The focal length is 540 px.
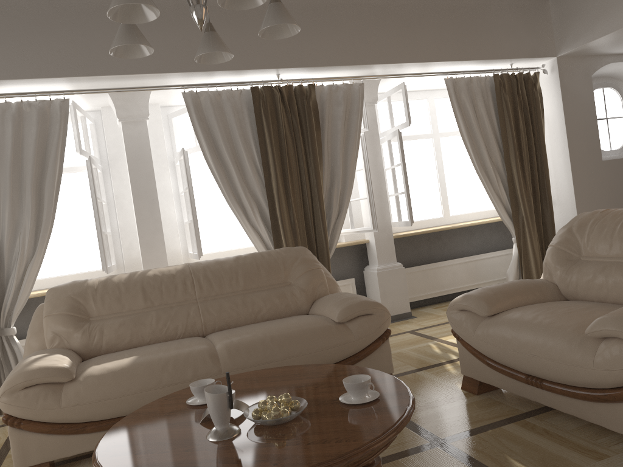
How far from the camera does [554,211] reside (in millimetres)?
5549

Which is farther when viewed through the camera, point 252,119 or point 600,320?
point 252,119

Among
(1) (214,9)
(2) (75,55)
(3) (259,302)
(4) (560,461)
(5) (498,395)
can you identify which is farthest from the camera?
(1) (214,9)

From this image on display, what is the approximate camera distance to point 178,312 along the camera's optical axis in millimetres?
3353

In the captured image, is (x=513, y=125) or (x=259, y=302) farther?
(x=513, y=125)

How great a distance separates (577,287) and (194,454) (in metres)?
2.11

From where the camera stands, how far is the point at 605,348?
2064 millimetres

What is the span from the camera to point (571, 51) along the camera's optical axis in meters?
5.10

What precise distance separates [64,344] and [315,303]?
1.55m

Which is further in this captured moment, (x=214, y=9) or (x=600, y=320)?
(x=214, y=9)

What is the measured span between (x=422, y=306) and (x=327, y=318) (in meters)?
2.66

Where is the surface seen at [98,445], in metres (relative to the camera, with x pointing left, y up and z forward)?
(0.75, -0.75, 1.90)

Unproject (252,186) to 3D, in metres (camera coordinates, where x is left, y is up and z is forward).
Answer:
(0.48, 0.38, 4.40)

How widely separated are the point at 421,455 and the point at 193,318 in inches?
64.9

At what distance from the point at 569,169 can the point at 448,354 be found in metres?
2.63

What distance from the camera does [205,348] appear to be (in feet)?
9.62

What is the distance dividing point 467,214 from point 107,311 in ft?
13.5

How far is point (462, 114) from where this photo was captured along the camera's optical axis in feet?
16.6

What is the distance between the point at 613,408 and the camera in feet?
6.89

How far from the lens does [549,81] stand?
17.6 ft

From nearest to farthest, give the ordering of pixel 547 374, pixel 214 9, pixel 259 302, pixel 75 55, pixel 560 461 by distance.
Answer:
pixel 560 461 → pixel 547 374 → pixel 259 302 → pixel 75 55 → pixel 214 9

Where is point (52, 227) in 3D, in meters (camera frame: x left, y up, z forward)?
(1.88, 0.05, 3.91)

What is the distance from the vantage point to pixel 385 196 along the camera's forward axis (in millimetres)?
5185
